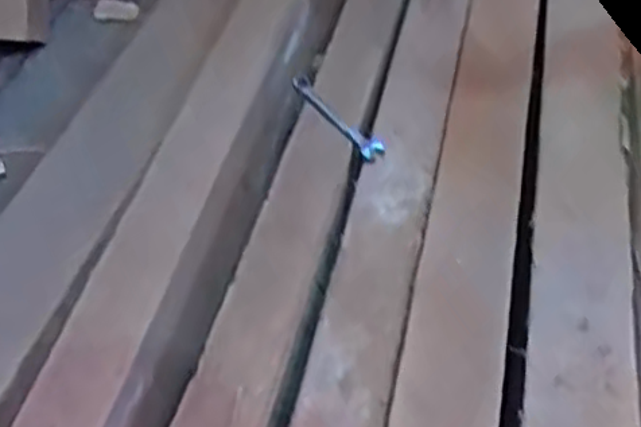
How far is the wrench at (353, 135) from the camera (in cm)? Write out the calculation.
Edges: (298, 77), (378, 157)
Actual size across the view ≈ 10.7 cm
Size in the image = √((378 - 298)² + (157 - 77)²) = 113 px
Focal length ≈ 820 px
Depth = focal length · actual size / size in the image = 820 · 10.7 / 113 = 77.6 cm
